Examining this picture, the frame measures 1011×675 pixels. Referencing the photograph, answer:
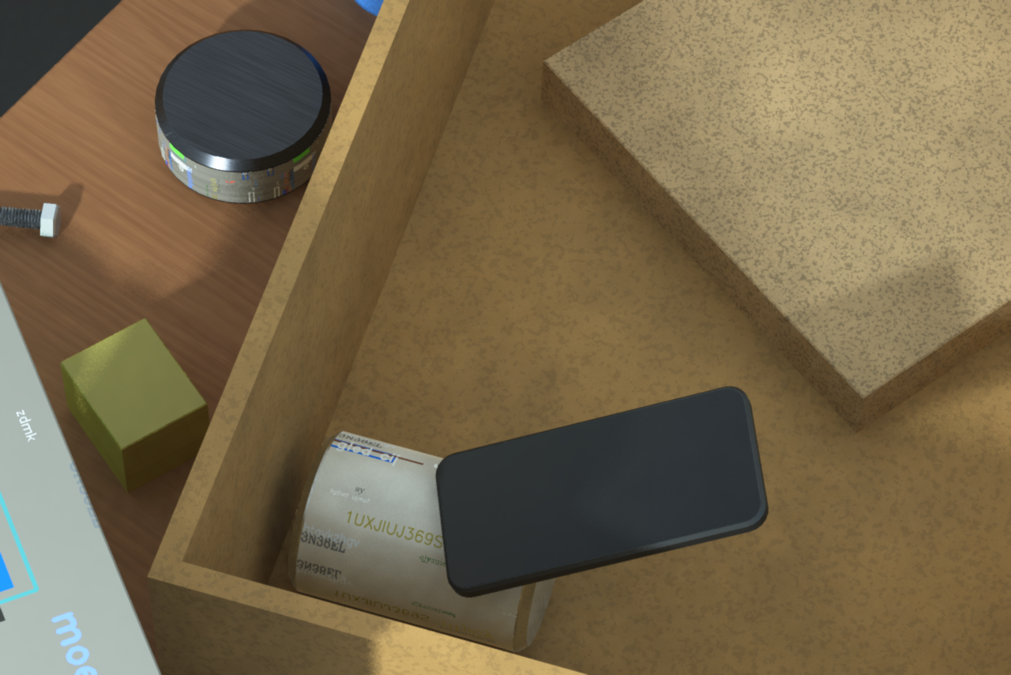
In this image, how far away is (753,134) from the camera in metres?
1.750

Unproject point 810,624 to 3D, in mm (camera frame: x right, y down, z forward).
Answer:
(137, 129, 1643)

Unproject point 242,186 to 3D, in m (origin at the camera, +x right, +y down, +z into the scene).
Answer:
(-0.126, -0.072, 1.748)

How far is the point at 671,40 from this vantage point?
1.779 metres

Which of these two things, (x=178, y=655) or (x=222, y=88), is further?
(x=222, y=88)

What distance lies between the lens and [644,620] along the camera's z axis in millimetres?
1643

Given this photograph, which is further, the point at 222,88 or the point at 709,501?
the point at 222,88

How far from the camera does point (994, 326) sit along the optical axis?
171.2cm

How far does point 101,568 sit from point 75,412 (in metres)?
0.350

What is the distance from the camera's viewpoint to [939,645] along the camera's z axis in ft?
5.375

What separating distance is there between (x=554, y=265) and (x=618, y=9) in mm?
158

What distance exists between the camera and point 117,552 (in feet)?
5.448

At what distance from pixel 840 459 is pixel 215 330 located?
30.1 centimetres

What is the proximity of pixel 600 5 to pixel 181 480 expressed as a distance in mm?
340

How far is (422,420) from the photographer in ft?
5.569

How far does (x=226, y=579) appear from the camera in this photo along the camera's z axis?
57.49 inches

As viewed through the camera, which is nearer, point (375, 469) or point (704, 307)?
point (375, 469)
